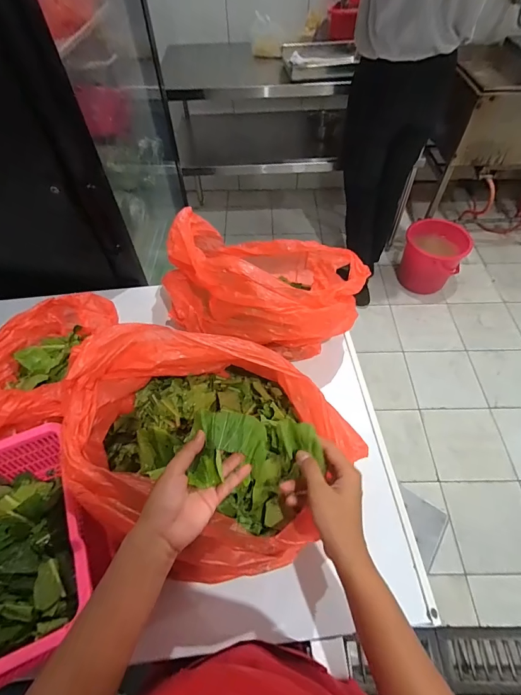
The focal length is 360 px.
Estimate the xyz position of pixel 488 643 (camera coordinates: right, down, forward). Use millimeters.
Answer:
(731, 949, 1148)

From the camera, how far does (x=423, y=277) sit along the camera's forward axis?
6.400 ft

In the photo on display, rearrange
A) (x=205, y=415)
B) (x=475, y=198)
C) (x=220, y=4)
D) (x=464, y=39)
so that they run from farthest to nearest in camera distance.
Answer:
(x=475, y=198) > (x=220, y=4) > (x=464, y=39) > (x=205, y=415)

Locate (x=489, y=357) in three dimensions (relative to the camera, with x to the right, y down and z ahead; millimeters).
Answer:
(1102, 47, 1726)

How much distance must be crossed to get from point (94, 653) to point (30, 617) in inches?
9.09

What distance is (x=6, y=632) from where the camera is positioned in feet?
1.386

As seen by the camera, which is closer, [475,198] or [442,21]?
[442,21]

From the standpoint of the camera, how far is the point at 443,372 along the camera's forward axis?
1700 millimetres

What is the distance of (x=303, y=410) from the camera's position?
1.824 ft

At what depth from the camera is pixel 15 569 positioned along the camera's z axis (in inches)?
18.15

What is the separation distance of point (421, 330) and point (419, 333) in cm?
2.6

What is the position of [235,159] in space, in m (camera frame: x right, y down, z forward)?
(-0.148, -1.117, 2.124)

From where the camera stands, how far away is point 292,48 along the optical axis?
1592 mm

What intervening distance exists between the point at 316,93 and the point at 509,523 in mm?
2233

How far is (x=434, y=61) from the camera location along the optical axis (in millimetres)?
1192

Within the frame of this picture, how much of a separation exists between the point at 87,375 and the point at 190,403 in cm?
18.9

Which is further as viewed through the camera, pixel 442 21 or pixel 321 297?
pixel 442 21

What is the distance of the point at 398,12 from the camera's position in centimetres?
104.6

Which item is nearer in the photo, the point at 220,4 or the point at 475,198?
the point at 220,4

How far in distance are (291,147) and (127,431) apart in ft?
6.372

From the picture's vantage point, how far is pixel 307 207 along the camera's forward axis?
2.548 meters

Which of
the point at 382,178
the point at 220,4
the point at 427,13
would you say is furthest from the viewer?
the point at 220,4

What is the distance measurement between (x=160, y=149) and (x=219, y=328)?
2.471ft
